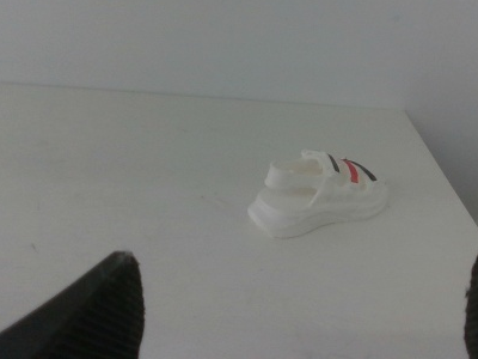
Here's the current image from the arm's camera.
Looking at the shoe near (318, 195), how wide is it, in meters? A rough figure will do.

About 0.06 meters

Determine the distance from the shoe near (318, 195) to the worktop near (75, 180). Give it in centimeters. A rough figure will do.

About 20 centimeters

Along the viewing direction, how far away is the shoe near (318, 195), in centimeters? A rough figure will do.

About 41 centimeters

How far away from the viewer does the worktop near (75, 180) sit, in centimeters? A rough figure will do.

About 45 centimeters

